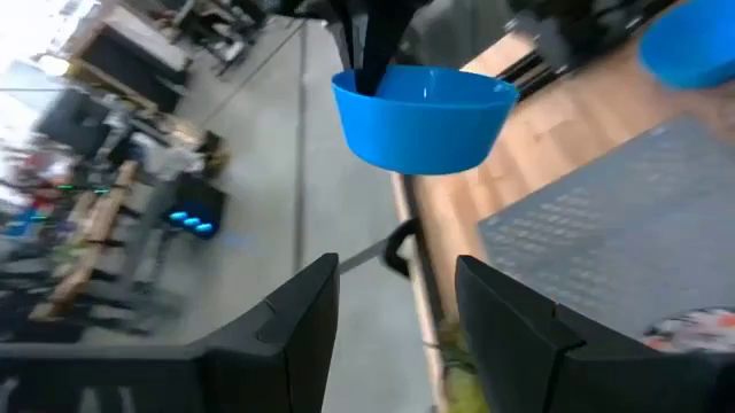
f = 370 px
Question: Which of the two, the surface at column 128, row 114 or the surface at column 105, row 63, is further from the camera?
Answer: the surface at column 105, row 63

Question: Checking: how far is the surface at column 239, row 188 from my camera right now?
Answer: 342 cm

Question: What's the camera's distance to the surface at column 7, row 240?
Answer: 259 cm

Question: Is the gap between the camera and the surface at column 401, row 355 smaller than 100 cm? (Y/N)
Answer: N

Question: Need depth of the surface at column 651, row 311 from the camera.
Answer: 28 cm

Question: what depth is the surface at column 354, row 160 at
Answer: 241 cm

